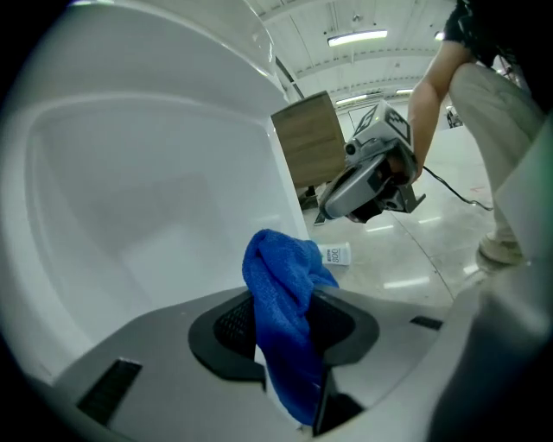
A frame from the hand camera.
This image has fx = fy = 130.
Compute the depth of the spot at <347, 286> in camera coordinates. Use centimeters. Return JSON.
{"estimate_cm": 28.1}
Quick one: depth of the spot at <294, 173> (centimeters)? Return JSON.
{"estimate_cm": 88.4}
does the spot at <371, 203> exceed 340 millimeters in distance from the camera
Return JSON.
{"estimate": false}
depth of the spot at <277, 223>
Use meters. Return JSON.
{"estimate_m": 0.224}
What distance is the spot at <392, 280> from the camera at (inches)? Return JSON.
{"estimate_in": 9.1}
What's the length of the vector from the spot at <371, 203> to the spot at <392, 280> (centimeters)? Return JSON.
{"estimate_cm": 22.5}
